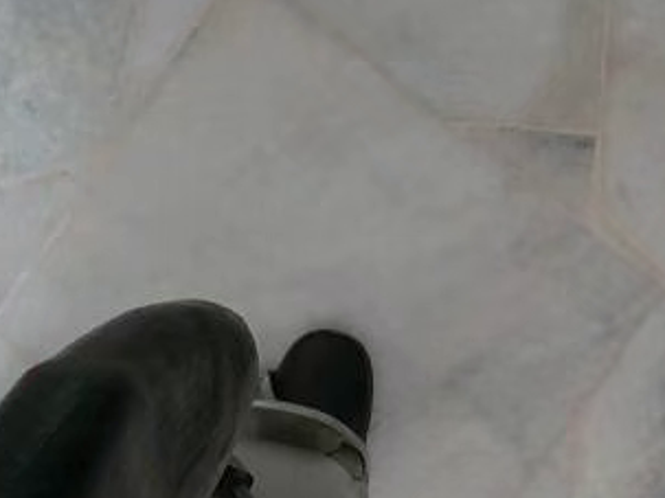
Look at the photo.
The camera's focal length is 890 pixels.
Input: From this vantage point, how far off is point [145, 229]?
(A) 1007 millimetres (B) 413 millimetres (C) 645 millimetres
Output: C
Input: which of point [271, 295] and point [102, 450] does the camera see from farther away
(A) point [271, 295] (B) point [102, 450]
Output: A
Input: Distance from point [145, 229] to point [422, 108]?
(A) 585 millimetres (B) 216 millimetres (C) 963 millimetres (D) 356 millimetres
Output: B
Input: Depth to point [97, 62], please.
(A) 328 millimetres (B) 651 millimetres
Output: B
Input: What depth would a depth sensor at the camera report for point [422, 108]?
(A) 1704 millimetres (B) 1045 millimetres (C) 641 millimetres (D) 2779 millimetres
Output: C
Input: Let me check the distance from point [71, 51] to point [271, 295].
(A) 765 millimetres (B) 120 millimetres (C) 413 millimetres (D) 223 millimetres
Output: D
